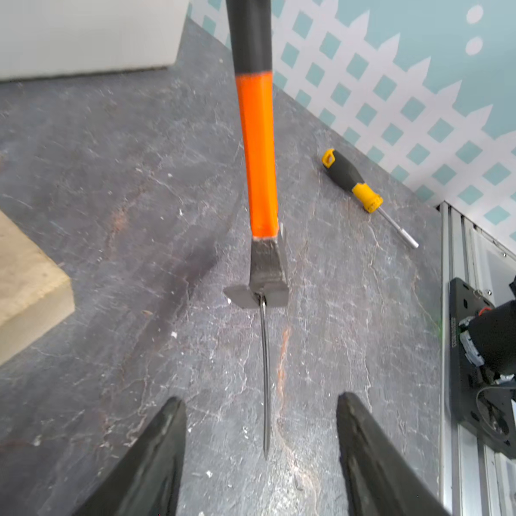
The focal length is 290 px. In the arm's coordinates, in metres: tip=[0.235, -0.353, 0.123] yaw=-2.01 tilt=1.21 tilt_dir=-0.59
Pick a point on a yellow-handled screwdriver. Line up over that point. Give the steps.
Yellow-handled screwdriver: pixel (341, 170)
Spot straight below the gripper: (190, 461)
Gap right in the image ≈ 0.161 m
Gap up in the image ≈ 0.328 m
Image right, in the arm's axes = (cos(yaw), sin(yaw)) = (cos(-2.01), sin(-2.01)) = (-0.425, -0.905)
Image up, in the arm's axes = (-sin(yaw), cos(yaw)) = (0.905, -0.425)
Move = gap right × image right + gap up × image up = 0.161 × (-0.425, -0.905) + 0.328 × (0.905, -0.425) = (0.228, -0.285) m
Target = tip + move = (0.235, -0.353) + (0.228, -0.285) = (0.463, -0.638) m
Length of the move = √(0.228² + (-0.285)²) = 0.365 m
Lined up before the move (within 0.02 m)? 0.365 ≥ 0.02, so no
